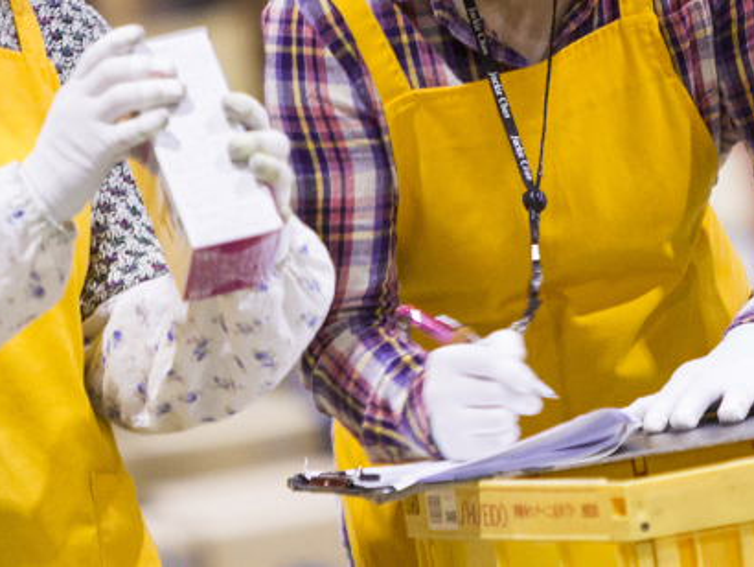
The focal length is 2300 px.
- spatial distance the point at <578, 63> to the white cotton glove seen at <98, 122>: 0.44 meters
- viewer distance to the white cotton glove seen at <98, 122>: 1.29 meters
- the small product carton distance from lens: 1.28 meters
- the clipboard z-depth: 1.35 meters
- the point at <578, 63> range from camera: 1.62 meters
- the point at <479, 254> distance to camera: 1.62 meters
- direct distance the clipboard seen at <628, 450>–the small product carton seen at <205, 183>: 0.29 meters
